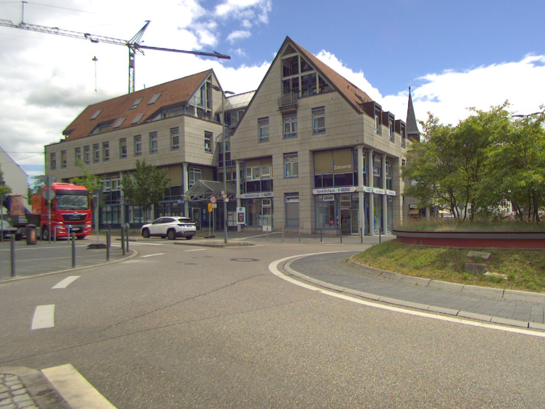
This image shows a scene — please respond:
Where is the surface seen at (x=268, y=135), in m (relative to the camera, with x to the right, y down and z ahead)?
(-0.30, -5.93, 34.86)

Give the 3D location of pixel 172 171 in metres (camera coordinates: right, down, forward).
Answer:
(-9.95, -3.18, 39.59)

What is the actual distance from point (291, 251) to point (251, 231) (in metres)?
15.2

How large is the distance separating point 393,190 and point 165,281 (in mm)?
32663

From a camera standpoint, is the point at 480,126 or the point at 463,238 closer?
the point at 463,238

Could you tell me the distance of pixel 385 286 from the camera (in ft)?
26.6

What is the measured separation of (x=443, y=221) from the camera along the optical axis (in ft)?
39.5

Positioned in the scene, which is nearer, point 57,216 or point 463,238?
point 463,238

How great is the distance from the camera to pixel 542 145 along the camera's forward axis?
9736 millimetres

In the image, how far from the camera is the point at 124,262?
38.8ft

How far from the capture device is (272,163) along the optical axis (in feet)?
113

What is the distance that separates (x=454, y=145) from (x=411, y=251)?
396cm

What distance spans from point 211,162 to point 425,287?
34.8 m

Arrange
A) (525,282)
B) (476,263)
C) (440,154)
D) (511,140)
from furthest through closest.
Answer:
(440,154) → (511,140) → (476,263) → (525,282)

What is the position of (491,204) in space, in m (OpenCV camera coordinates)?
(7.52, -0.02, 12.82)

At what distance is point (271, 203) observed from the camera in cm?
4108

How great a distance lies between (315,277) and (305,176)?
23859 mm

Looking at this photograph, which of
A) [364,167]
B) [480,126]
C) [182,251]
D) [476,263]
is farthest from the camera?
[364,167]

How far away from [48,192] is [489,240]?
22.6m

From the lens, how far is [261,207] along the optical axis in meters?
36.3

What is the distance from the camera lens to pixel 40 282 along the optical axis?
8383 millimetres

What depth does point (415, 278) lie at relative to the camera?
8.77 metres

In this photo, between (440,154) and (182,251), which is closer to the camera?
(440,154)
